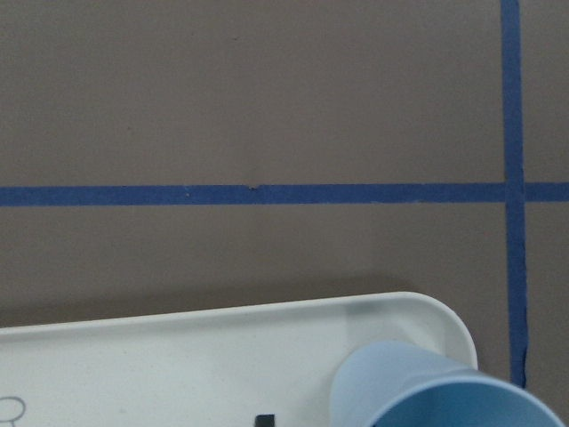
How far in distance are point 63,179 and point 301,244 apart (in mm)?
123

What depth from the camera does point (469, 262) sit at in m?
0.208

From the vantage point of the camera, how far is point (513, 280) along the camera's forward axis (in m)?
0.208

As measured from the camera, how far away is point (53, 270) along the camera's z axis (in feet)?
0.666

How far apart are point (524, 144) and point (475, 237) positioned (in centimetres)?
5.4

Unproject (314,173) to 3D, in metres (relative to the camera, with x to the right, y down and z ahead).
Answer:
(0.015, -0.022, 0.208)

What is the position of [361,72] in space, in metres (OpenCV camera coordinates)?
(0.039, -0.073, 0.210)

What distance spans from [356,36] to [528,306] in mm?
162

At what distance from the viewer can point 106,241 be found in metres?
0.204

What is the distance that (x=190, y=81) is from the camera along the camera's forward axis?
208mm

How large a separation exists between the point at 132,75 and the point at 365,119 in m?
0.120

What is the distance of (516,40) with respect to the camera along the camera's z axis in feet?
0.697

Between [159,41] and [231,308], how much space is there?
0.138 meters

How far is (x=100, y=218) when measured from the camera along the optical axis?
0.205 metres

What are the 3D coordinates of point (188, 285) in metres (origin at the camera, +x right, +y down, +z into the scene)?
(-0.048, 0.034, 0.204)

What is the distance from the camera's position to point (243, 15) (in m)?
0.210

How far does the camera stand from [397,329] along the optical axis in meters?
0.203
